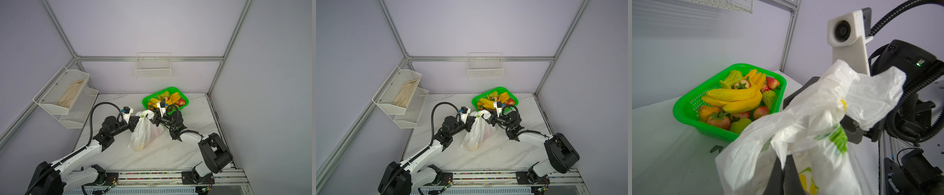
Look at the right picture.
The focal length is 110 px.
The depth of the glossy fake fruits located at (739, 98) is 36.0 cm.
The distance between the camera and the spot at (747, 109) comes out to 37.0 cm.
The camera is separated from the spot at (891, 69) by 8.8 cm.
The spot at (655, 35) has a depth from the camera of 31.8 cm.
